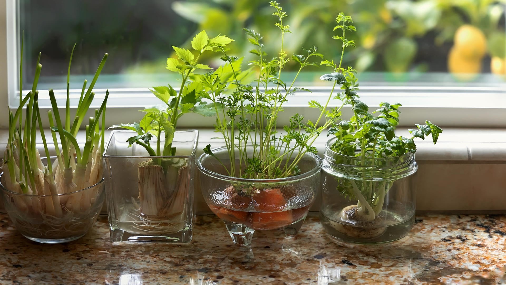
Side to side, the width of the footed glass bowl at 258,197 is about 12.5 centimeters.
Of the blurred yellow lemon at 470,42 and the square glass container, the camera is closer to the square glass container.
The depth of the footed glass bowl at 258,197 is 77.2 centimeters.
